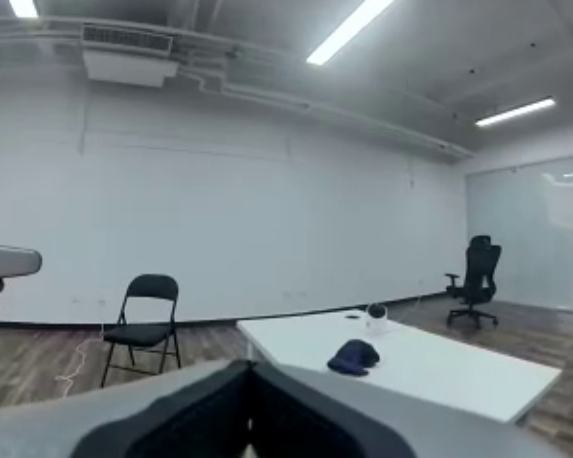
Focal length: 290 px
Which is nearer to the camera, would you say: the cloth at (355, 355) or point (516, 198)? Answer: the cloth at (355, 355)
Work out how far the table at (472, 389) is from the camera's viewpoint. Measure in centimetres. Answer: ~56.8 centimetres
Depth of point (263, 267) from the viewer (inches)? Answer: ~136.4 inches
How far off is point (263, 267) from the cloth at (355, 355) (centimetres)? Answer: ~279.5 centimetres
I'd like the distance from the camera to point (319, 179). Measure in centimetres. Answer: ~379.8 centimetres
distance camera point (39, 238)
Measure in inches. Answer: ~91.3 inches
